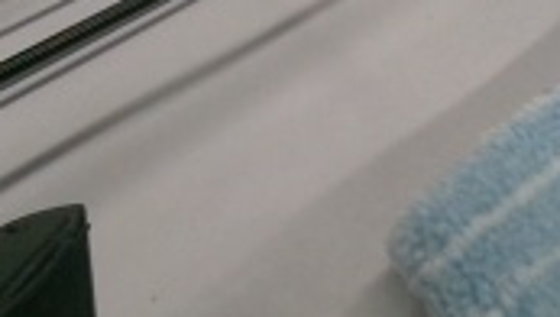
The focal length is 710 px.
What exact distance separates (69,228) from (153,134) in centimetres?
8.1

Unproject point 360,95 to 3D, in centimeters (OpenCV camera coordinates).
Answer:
(2.1, -1.6, 18.3)

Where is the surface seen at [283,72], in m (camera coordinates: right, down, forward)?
(0.001, -0.022, 0.185)

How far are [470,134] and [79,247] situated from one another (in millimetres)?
117

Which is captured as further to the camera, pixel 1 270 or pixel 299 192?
pixel 299 192

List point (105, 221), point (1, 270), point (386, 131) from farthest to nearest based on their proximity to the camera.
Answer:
1. point (386, 131)
2. point (105, 221)
3. point (1, 270)

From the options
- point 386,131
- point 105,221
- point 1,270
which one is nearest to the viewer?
point 1,270

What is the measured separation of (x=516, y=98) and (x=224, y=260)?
91 millimetres

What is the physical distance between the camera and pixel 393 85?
7.32 inches

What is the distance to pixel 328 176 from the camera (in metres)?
0.170

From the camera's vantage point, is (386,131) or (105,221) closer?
(105,221)

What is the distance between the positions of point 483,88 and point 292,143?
2.19 inches

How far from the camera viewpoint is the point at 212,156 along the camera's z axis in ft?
0.554

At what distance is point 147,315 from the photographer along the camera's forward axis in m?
0.147

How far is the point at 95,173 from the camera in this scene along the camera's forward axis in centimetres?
16.4

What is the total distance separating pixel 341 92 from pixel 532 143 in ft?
0.174

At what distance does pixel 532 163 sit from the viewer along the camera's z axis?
14.5 centimetres

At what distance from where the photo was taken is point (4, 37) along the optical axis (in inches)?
7.12

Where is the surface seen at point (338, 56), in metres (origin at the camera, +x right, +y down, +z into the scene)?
(0.016, -0.027, 0.189)

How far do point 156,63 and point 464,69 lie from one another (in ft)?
0.269

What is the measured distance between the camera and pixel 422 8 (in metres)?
0.202

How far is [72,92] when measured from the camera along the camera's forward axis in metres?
0.175
